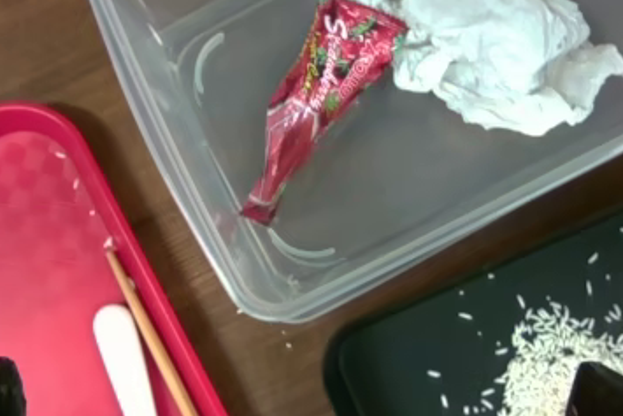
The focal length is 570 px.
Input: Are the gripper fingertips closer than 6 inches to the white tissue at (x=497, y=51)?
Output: No.
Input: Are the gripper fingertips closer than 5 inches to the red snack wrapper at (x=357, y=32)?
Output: No.
